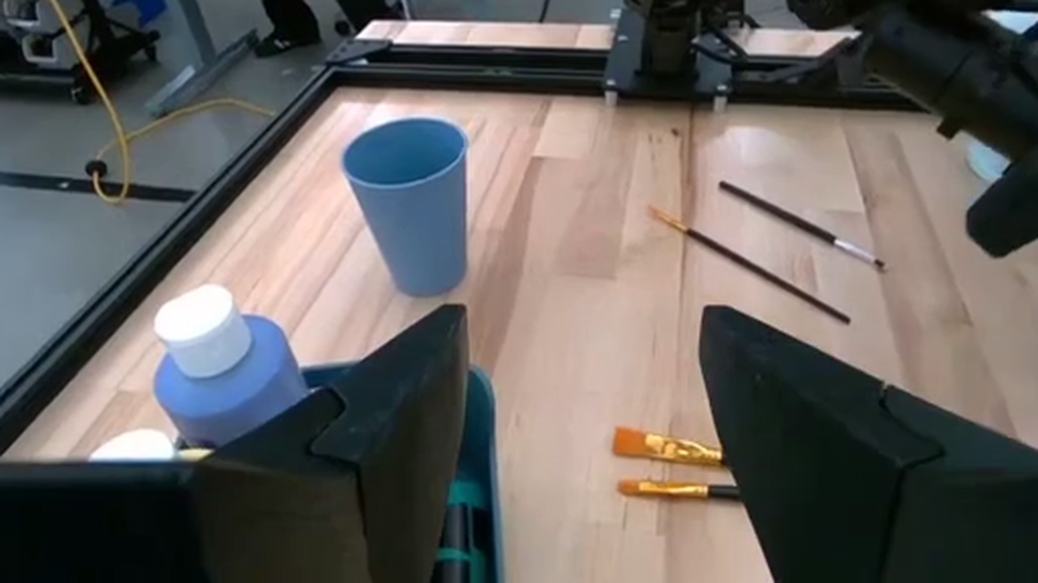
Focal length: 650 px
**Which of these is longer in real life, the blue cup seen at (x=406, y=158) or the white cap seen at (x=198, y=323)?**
the blue cup

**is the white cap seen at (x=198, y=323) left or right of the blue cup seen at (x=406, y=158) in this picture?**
left

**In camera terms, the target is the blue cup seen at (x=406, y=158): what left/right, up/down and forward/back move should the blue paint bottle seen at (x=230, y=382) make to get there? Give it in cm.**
right: 2.3 centimetres; up: 10.3 centimetres; forward: 21.7 centimetres

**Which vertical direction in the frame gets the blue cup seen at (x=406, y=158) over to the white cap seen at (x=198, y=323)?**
down

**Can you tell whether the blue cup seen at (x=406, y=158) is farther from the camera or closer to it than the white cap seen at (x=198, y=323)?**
farther

